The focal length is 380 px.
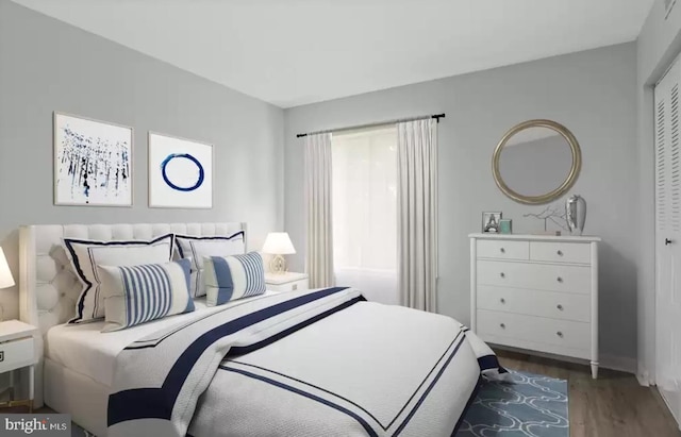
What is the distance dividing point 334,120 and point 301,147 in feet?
1.74

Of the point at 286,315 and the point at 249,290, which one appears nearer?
the point at 286,315

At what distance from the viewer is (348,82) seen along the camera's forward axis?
386cm

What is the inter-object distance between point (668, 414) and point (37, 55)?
458 centimetres

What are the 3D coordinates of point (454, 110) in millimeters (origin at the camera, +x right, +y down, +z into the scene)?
(1104, -1048, 3699)

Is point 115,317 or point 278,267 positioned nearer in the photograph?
point 115,317

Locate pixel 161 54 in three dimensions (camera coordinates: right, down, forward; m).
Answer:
(-1.49, -1.36, 3.18)

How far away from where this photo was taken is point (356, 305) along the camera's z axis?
8.77 ft

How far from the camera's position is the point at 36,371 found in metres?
2.35

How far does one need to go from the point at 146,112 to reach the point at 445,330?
286 cm

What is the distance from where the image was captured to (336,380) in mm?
1485

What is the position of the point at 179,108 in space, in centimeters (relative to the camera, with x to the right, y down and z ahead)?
(-146, -99, 346)

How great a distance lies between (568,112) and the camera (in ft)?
10.5

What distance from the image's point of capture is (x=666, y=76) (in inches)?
96.2

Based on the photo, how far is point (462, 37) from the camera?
2908 millimetres

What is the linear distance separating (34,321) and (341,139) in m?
3.21

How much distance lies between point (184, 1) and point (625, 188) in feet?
11.4

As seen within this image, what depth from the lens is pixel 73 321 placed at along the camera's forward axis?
8.04 ft

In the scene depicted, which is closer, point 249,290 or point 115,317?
point 115,317

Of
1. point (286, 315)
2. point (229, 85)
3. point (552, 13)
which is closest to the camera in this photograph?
point (286, 315)

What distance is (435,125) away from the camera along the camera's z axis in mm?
3770

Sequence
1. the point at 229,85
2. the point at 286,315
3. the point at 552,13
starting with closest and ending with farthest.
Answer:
the point at 286,315 → the point at 552,13 → the point at 229,85

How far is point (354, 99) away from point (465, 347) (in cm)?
297
